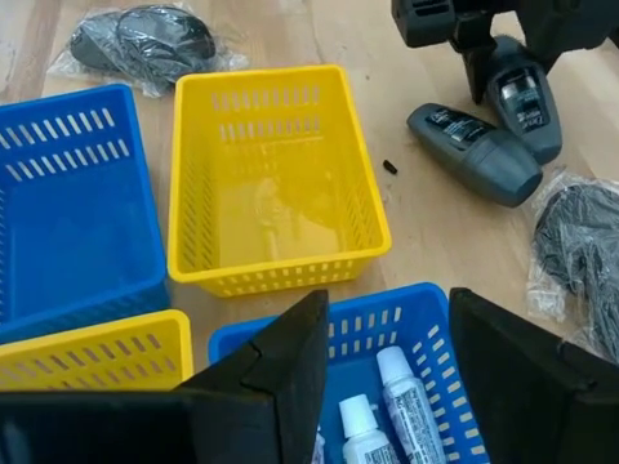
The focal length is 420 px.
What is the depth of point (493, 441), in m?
0.082
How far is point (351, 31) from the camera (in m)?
0.408
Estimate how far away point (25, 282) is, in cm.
25.3
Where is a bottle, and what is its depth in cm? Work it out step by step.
Location: (404, 391)
Opposite edges: (389, 414), (427, 401)
Span in the image = √((427 − 389)² + (414 − 401)²) = 40 px
Actual span ≈ 2.0 cm
Distance = focal length × actual span / span in the image = 420 × 2.0 / 40 = 21.0 cm
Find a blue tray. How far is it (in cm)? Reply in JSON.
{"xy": [49, 266], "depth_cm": 26.1}
